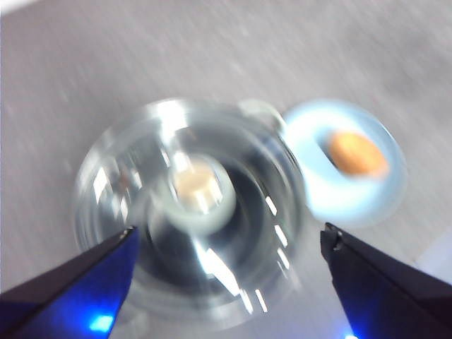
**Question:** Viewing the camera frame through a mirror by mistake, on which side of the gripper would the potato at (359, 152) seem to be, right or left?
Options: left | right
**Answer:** left

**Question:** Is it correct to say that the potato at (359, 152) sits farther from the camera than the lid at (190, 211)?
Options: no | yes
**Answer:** yes

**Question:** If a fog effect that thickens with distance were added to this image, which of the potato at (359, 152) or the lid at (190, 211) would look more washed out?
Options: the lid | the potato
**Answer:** the potato

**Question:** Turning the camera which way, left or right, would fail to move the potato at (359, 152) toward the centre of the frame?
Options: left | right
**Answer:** left

